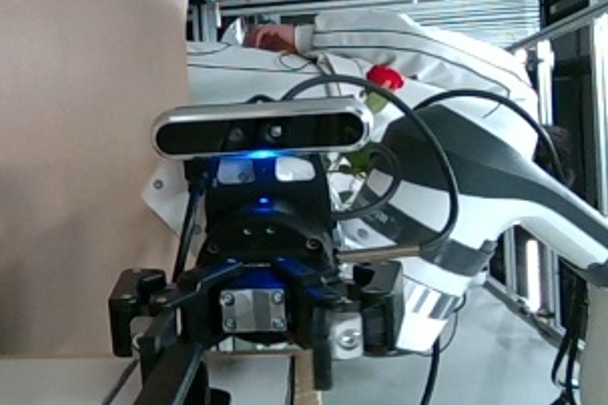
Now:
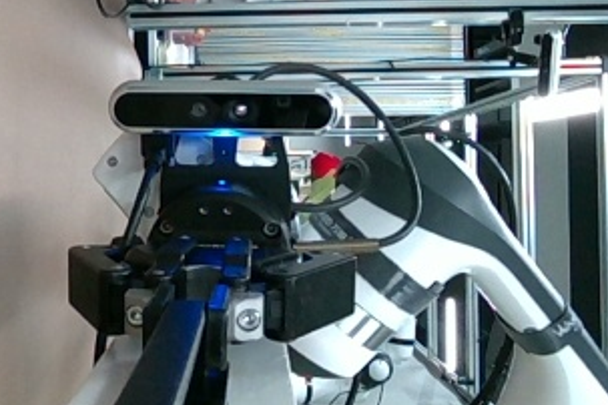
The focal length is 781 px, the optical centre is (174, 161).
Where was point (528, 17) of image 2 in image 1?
out of view
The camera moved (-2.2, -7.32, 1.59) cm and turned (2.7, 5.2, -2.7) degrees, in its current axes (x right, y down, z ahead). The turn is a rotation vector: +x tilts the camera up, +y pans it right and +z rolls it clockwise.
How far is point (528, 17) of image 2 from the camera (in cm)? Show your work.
Match in image 1: out of view, so can't triangulate
Depth: about 136.7 cm
